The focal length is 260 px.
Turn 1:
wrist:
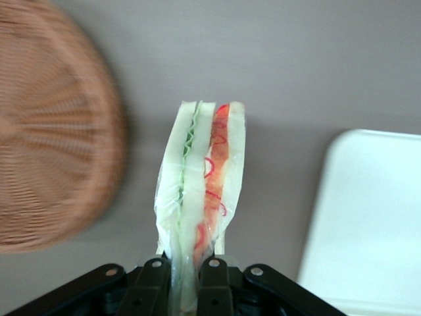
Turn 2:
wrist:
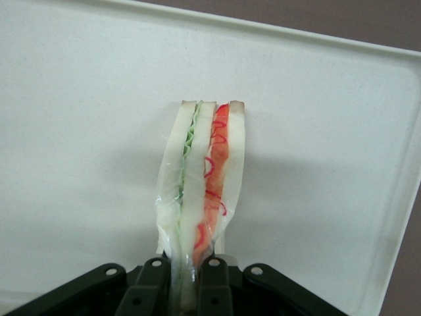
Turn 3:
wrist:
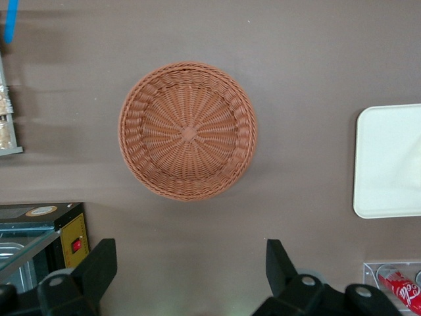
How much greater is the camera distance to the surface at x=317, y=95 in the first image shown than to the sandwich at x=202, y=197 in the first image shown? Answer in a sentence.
The depth of the surface at x=317, y=95 in the first image shown exceeds that of the sandwich at x=202, y=197 in the first image shown by 15 cm.
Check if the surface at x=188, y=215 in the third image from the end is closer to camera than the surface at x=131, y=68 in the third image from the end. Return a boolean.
True
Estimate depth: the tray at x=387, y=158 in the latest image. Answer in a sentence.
The camera is separated from the tray at x=387, y=158 in the latest image by 59 cm.
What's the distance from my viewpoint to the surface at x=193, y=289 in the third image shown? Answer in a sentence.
Seen from the camera, the surface at x=193, y=289 in the third image shown lies at a depth of 67 cm.
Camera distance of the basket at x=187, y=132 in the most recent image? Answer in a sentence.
The camera depth at the basket at x=187, y=132 in the most recent image is 58 cm.
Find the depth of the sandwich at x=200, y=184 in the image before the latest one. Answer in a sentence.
From the lens, the sandwich at x=200, y=184 in the image before the latest one is about 14 cm away.
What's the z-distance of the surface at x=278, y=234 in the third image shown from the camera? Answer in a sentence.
Along the camera's viewing axis, the surface at x=278, y=234 in the third image shown is 63 cm out.
